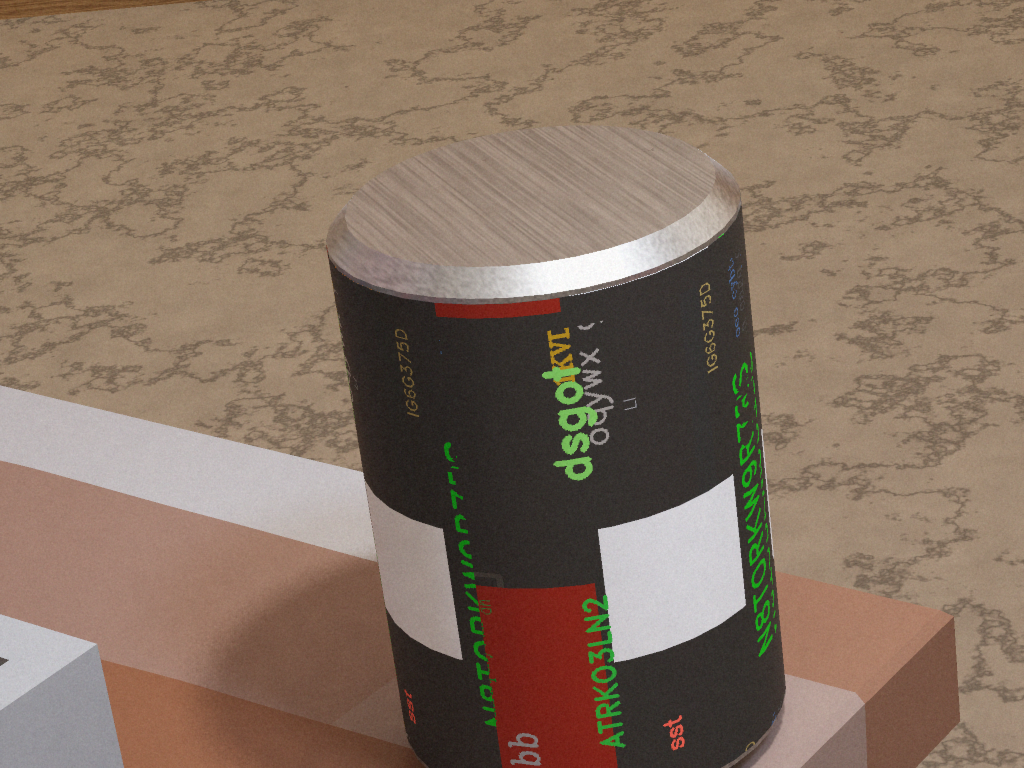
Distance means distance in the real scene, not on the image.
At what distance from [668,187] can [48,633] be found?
0.13 metres

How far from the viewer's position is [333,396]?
2.61 meters

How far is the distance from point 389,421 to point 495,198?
44 mm

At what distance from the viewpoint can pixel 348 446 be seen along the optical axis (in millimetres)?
2505

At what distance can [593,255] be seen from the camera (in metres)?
0.45

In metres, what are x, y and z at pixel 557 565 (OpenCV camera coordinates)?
(0.008, 0.031, 0.468)

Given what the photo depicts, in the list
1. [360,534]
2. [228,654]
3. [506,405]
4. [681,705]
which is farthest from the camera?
[360,534]

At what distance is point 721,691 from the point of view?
489mm

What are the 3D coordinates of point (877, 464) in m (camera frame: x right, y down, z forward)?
(0.317, 0.070, 2.346)

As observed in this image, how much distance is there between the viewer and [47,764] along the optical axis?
417mm

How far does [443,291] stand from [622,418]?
1.48 inches

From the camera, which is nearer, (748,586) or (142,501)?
(748,586)

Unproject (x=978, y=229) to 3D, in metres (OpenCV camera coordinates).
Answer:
(0.481, -0.159, 2.786)

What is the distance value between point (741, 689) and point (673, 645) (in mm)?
22

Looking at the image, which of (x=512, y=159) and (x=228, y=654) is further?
(x=228, y=654)

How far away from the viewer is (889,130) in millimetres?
3075

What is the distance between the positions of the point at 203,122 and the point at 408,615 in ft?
9.67

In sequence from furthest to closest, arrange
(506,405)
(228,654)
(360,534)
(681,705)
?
(360,534), (228,654), (681,705), (506,405)

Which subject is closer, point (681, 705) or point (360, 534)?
point (681, 705)

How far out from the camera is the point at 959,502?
7.436 feet

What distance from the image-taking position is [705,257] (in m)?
0.46

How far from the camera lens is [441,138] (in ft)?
10.61

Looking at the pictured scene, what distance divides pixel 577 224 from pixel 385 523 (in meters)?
0.07
